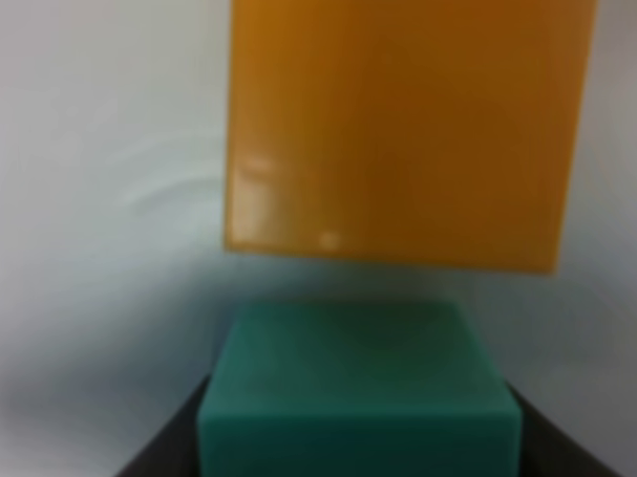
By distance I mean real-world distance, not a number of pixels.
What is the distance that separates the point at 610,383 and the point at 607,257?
22 mm

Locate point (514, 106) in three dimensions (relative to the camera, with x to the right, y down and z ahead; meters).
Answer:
(0.025, -0.017, 0.083)

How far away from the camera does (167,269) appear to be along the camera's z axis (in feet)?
0.366

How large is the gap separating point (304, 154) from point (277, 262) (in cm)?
3.1

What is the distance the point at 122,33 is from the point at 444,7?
54mm

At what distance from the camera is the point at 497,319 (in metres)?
0.114

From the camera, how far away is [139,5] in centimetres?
10.4

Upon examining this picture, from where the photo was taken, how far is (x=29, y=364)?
0.115 meters

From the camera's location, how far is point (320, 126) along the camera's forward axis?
0.276 ft

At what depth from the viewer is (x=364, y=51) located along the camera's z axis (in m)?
0.082

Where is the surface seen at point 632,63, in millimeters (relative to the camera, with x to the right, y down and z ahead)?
(52, -29, 106)

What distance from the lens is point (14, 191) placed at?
109mm

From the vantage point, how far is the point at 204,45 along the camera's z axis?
104 millimetres

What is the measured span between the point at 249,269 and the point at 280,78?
3.9 centimetres

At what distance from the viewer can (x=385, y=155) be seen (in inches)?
3.31

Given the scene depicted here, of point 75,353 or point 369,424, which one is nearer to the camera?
point 369,424

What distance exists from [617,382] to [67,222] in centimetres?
10.2

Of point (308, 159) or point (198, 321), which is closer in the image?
point (308, 159)

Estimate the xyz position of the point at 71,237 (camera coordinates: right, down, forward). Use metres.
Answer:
(-0.043, 0.000, 0.110)

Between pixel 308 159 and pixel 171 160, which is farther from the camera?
pixel 171 160

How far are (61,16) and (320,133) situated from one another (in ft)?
0.169
